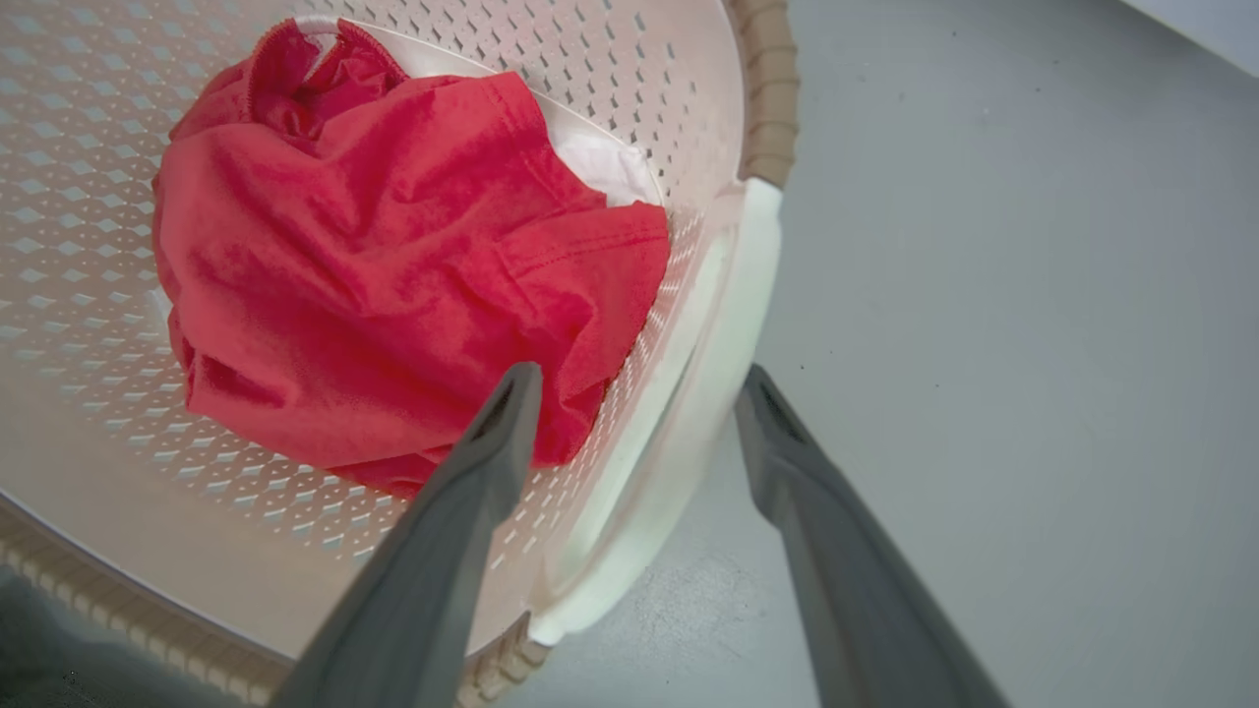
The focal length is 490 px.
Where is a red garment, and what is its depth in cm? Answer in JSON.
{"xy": [393, 276], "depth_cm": 19.6}
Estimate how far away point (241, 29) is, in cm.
22.3
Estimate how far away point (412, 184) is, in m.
0.203
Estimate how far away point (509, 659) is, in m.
0.109
